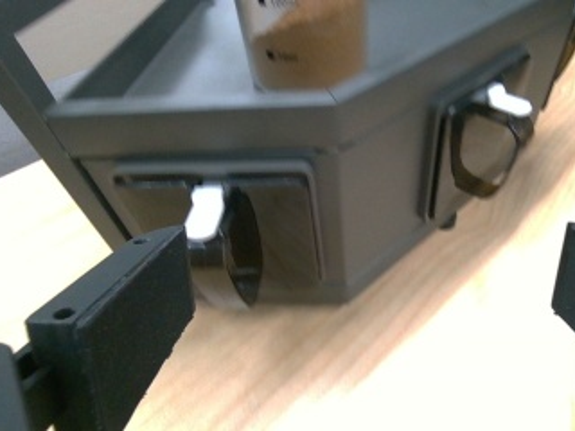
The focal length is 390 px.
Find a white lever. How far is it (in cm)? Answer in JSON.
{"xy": [205, 211], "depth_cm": 11.9}
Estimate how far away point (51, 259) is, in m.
0.23
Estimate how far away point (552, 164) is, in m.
0.25
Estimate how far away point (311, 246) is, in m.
0.15
